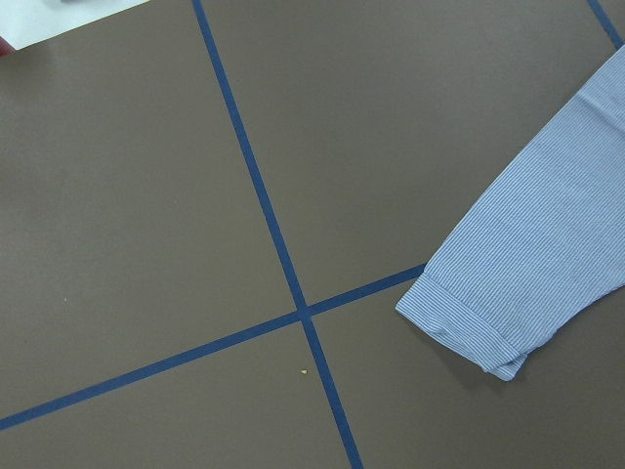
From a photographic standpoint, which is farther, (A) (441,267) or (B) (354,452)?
(A) (441,267)

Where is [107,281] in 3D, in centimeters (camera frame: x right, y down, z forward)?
(-20.4, 4.4, 45.2)

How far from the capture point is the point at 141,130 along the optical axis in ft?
1.602

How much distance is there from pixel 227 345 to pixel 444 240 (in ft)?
0.752

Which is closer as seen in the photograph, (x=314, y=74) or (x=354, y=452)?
(x=354, y=452)

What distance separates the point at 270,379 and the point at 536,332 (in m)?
0.242

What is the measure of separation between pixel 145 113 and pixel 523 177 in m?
0.397

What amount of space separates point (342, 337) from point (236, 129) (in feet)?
0.789

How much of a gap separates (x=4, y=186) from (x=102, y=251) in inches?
5.47

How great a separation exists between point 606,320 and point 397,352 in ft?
0.620

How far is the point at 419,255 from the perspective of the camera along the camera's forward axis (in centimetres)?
43.4

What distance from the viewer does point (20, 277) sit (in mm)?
460

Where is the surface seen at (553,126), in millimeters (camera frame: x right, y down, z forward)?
(239, -110, 452)

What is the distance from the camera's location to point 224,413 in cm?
41.4

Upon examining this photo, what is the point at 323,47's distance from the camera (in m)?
0.494

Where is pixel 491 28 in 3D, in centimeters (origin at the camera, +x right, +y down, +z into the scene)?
(19.1, -22.2, 48.4)

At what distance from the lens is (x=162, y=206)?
46.6 cm

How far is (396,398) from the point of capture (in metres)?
0.405

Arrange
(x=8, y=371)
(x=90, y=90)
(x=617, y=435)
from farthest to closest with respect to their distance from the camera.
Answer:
(x=90, y=90) > (x=8, y=371) > (x=617, y=435)

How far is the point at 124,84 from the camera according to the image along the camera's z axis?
50.3 centimetres

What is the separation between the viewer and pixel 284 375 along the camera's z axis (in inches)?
16.43

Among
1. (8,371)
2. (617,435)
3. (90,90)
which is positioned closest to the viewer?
(617,435)
